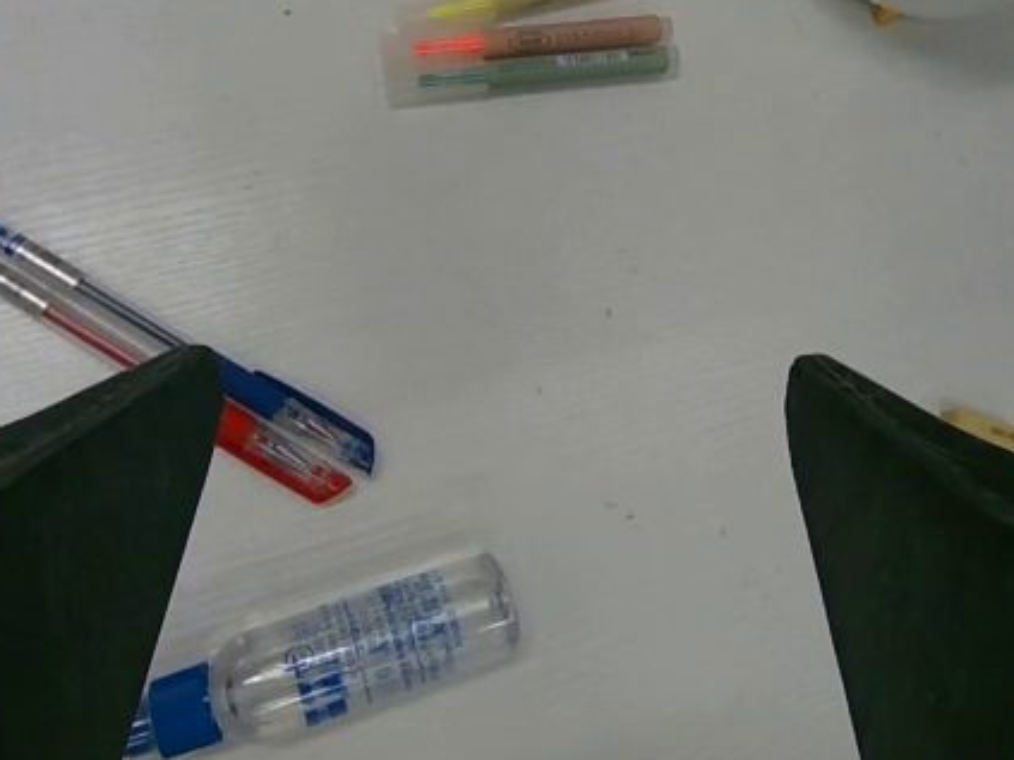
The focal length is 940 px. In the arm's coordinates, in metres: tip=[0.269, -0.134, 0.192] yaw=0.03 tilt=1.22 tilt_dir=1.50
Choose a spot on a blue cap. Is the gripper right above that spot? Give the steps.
Blue cap: pixel (183, 715)
Where the gripper would land: (377, 476)
Gap right in the image ≈ -0.052 m
Gap up in the image ≈ -0.069 m
Image right, in the arm's axes = (cos(yaw), sin(yaw)) = (cos(0.03), sin(0.03)) = (1.000, 0.030)
Image up, in the arm's axes = (-sin(yaw), cos(yaw)) = (-0.030, 1.000)
Move = gap right * image right + gap up * image up = -0.052 * (1.000, 0.030) + (-0.069) * (-0.030, 1.000) = (-0.050, -0.071) m
Goal = tip + move = (0.269, -0.134) + (-0.050, -0.071) = (0.219, -0.205) m
Length of the move = sqrt((-0.050)^2 + (-0.071)^2) = 0.087 m
Lined up (within 0.02 m)? 0.087 >= 0.02, so no
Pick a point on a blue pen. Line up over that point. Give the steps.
Blue pen: pixel (257, 391)
Where the gripper would land: (377, 476)
Gap right in the image ≈ -0.040 m
Gap up in the image ≈ 0.024 m
Image right, in the arm's axes = (cos(yaw), sin(yaw)) = (cos(0.03), sin(0.03)) = (1.000, 0.030)
Image up, in the arm's axes = (-sin(yaw), cos(yaw)) = (-0.030, 1.000)
Move = gap right * image right + gap up * image up = -0.040 * (1.000, 0.030) + 0.024 * (-0.030, 1.000) = (-0.041, 0.023) m
Goal = tip + move = (0.269, -0.134) + (-0.041, 0.023) = (0.228, -0.111) m
Length of the move = sqrt((-0.041)^2 + 0.023^2) = 0.047 m
Lined up before moving (within 0.02 m)? 0.047 >= 0.02, so no
